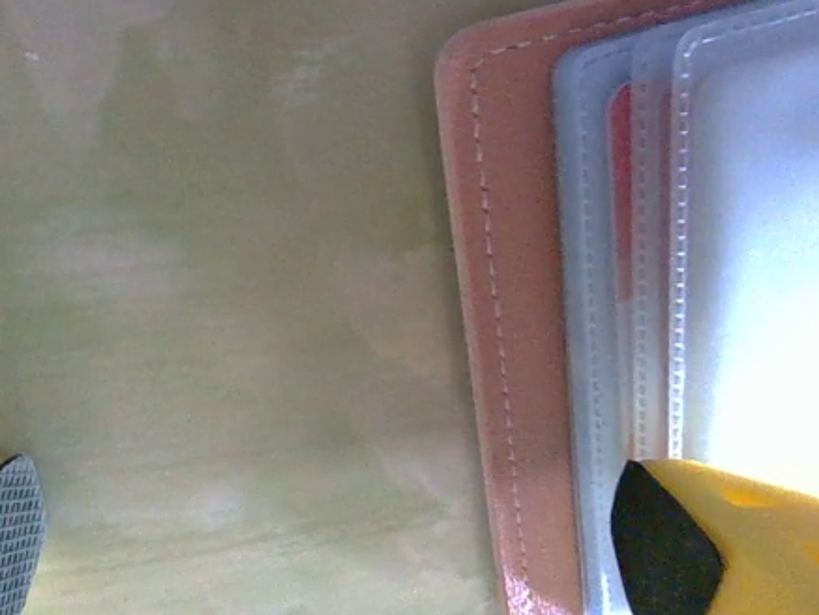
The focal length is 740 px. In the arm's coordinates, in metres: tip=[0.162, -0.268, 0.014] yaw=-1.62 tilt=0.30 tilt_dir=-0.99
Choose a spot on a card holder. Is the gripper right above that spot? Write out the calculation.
Card holder: at (516, 334)
Going straight down, the gripper lands at: (321, 433)
Gap right in the picture ≈ 0.024 m
Gap up in the picture ≈ 0.014 m
Picture right, in the arm's axes = (cos(yaw), sin(yaw)) = (cos(-1.62), sin(-1.62)) = (-0.049, -0.999)
Picture up, in the arm's axes = (-sin(yaw), cos(yaw)) = (0.999, -0.049)
Move = gap right · picture right + gap up · picture up = 0.024 · (-0.049, -0.999) + 0.014 · (0.999, -0.049) = (0.013, -0.025) m
Goal = tip + move = (0.162, -0.268) + (0.013, -0.025) = (0.175, -0.293) m
Length of the move = √(0.013² + (-0.025)²) = 0.028 m
Lined up (within 0.02 m)? 0.028 ≥ 0.02, so no
